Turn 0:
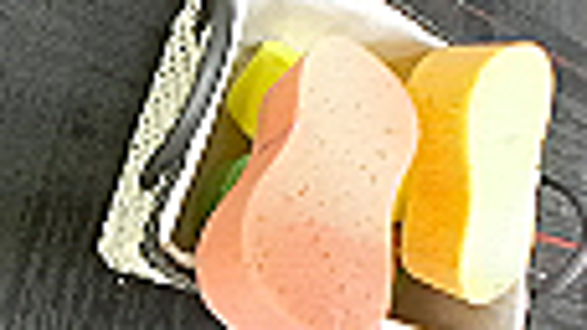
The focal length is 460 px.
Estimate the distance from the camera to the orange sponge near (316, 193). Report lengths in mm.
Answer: About 295 mm.
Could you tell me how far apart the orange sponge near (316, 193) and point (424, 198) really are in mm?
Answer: About 174 mm.
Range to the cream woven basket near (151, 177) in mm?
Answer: About 309 mm.
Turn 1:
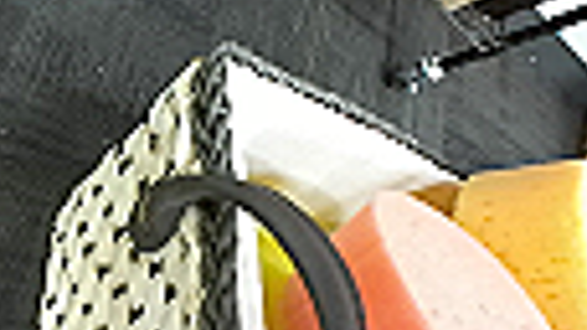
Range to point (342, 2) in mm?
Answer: About 942 mm.
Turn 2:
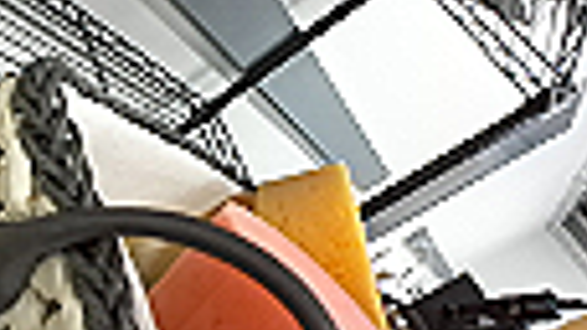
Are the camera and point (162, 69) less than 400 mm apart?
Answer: No.
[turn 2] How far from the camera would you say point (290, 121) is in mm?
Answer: About 1089 mm.
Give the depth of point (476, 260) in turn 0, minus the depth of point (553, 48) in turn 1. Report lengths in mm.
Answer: -1047 mm.
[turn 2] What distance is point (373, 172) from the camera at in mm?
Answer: About 1477 mm.
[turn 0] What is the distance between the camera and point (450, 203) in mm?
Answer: About 417 mm.
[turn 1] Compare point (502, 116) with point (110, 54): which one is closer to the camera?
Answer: Point (110, 54).
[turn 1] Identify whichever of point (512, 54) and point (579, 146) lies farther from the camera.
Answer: Point (579, 146).
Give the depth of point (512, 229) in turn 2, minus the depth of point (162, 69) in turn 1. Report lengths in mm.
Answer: 3049 mm.
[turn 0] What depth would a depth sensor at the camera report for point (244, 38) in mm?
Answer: About 471 mm.
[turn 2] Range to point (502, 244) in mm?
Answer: About 4125 mm.
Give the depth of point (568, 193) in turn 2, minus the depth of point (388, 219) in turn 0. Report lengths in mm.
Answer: 3051 mm.
